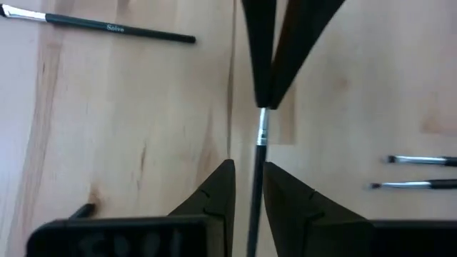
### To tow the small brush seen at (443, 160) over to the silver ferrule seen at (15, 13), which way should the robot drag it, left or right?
Left

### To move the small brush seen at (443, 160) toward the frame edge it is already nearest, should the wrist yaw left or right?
Left

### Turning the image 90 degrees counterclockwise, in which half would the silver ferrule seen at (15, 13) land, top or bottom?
Bottom

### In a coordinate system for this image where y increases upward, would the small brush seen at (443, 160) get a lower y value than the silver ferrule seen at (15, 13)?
Yes

